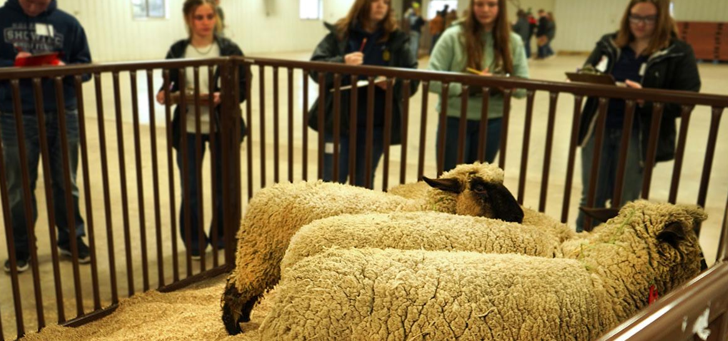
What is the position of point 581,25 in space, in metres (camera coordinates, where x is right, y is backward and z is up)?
(8.68, -25.93, 5.80)

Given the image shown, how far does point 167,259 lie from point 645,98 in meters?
3.15

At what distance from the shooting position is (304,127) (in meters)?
3.68

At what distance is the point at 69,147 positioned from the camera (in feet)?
12.7

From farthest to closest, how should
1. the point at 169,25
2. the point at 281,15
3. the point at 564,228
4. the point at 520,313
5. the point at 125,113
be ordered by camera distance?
the point at 281,15 → the point at 169,25 → the point at 125,113 → the point at 564,228 → the point at 520,313

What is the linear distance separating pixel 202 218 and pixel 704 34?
23.6 meters

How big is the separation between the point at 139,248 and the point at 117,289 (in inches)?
37.8

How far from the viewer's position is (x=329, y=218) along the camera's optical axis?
82.5 inches

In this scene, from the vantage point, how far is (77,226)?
424 centimetres

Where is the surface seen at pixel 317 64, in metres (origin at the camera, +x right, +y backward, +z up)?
(-0.26, -3.57, 0.58)

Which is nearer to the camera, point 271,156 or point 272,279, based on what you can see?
point 272,279

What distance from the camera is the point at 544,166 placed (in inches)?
123

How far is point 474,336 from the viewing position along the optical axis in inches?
60.9

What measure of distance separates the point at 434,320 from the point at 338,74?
7.24 feet

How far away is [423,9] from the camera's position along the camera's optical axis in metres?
28.9

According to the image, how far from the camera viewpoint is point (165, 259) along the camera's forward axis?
4.40m

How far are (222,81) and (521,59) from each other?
1878 mm

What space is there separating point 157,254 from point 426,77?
1762mm

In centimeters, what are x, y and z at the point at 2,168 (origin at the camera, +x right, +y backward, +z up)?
(-154, -277, 1)

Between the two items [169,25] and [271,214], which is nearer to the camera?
[271,214]

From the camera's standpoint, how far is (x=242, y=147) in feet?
25.4

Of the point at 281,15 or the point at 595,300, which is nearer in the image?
the point at 595,300

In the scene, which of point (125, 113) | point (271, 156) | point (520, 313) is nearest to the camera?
point (520, 313)
